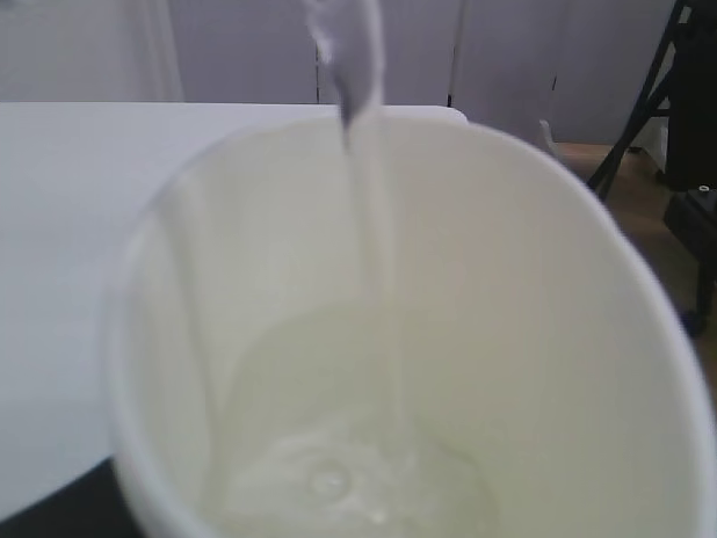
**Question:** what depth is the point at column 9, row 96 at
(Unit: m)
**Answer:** 0.842 m.

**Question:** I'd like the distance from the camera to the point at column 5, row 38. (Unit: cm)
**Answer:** 81.7 cm.

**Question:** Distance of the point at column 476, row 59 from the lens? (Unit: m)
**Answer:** 1.558 m.

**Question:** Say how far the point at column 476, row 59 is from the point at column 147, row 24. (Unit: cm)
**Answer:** 84.7 cm.

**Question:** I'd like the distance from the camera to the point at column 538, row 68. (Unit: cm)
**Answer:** 161.7 cm.

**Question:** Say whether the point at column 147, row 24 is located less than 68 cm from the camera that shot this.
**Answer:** Nope.

